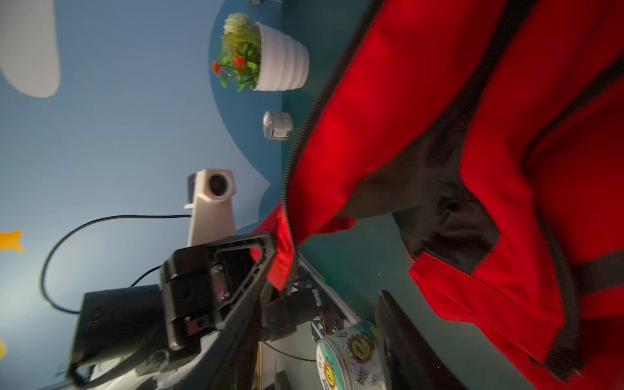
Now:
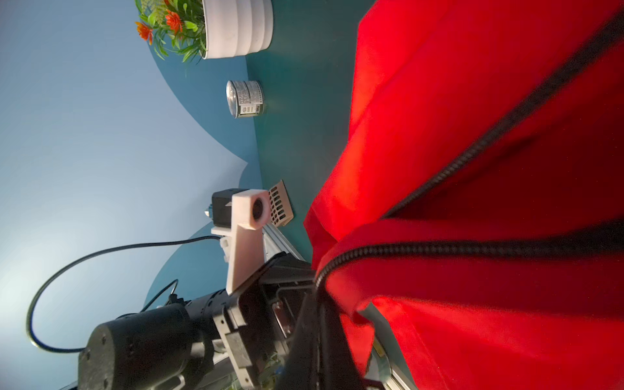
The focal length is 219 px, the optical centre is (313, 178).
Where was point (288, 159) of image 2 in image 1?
hidden
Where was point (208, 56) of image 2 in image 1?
[257, 88]
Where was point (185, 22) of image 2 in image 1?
[247, 63]
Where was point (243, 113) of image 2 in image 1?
[275, 136]
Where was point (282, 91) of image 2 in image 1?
hidden
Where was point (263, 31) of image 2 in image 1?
[300, 74]
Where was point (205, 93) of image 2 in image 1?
[245, 120]
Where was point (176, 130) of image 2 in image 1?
[218, 146]
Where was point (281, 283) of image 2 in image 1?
moved
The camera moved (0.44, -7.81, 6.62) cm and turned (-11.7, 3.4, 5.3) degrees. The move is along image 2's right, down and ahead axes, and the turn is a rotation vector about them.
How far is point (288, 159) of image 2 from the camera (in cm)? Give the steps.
Same point in image 1: hidden, so can't triangulate
Depth by eye ≈ 45.6 cm
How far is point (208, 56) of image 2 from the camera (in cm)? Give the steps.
Same point in image 1: (257, 88)
Lens distortion: small, but non-square pixels can throw off triangulation
Depth by eye ≈ 36.4 cm
